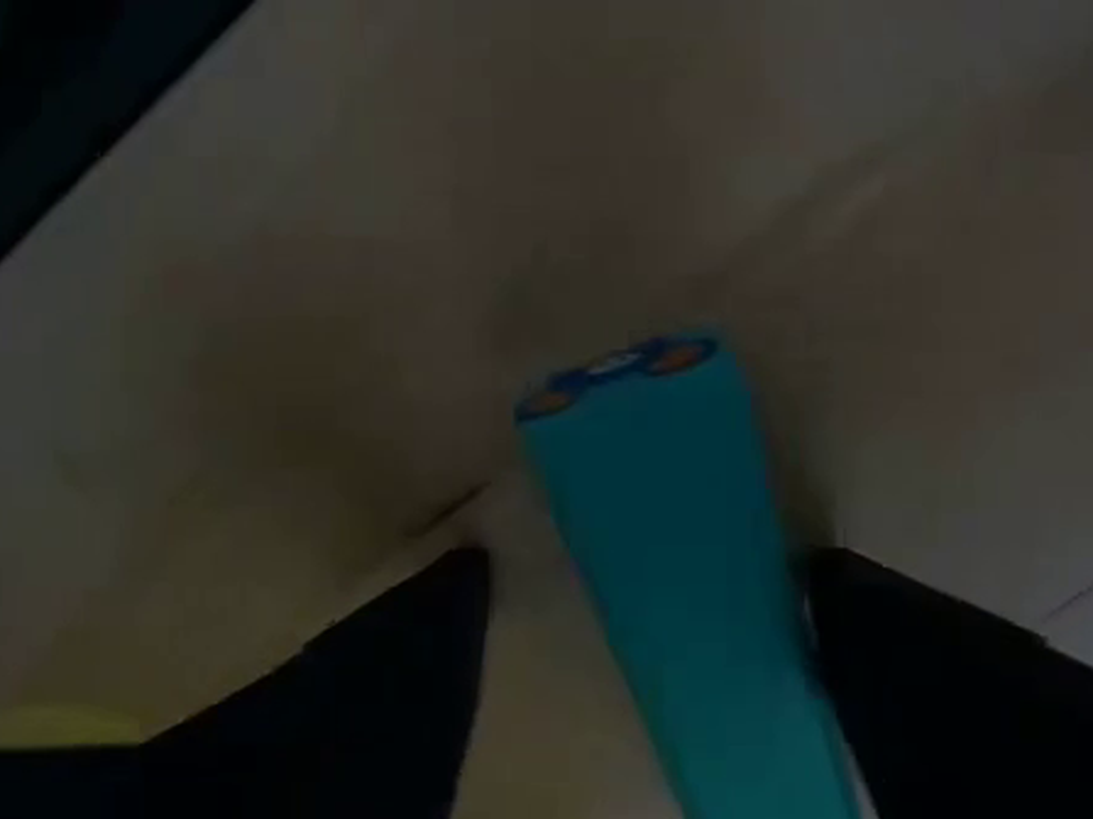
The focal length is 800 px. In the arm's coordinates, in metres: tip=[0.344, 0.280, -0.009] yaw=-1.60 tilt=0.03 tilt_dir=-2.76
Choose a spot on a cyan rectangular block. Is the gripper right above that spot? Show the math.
Cyan rectangular block: at (690, 600)
Spot straight below the gripper: (654, 578)
Gap right in the image ≈ 0.002 m
Gap up in the image ≈ 0.009 m, ignoring height (the point only appears below the landing spot because of the viewpoint)
Image right, in the arm's axes = (cos(yaw), sin(yaw)) = (cos(-1.60), sin(-1.60)) = (-0.029, -1.000)
Image up, in the arm's axes = (-sin(yaw), cos(yaw)) = (1.000, -0.029)
Move = gap right × image right + gap up × image up = 0.002 × (-0.029, -1.000) + 0.009 × (1.000, -0.029) = (0.009, -0.002) m
New position = tip + move = (0.344, 0.280) + (0.009, -0.002) = (0.353, 0.278) m
Length of the move = √(0.009² + (-0.002)²) = 0.009 m
Lined up (within 0.02 m)? 0.009 < 0.02, so yes
